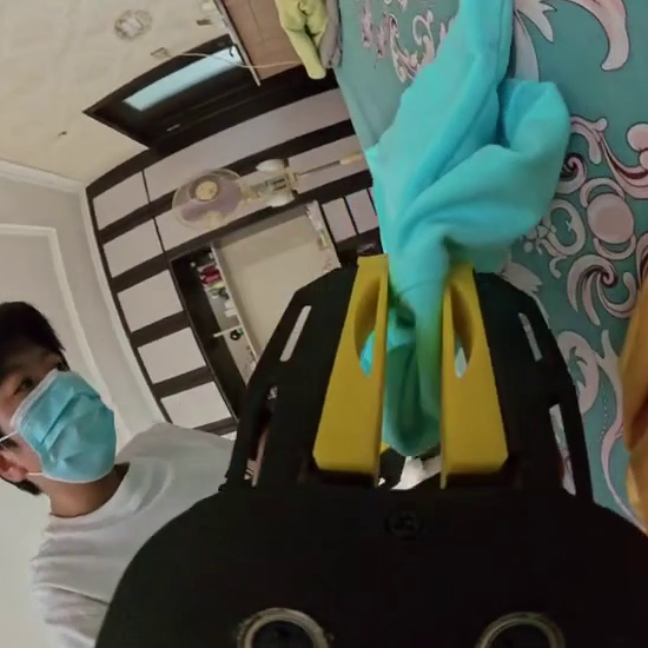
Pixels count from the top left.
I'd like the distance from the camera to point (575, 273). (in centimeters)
15.3 cm.
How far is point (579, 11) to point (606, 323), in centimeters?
16.1 cm.
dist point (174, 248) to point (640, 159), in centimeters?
337.7 cm.
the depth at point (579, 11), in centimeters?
6.5 cm.
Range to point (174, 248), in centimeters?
301.2 cm.
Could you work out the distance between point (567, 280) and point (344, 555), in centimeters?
19.5 cm.
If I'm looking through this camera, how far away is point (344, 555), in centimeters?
4.8 cm.
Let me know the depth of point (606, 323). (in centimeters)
14.0 cm.
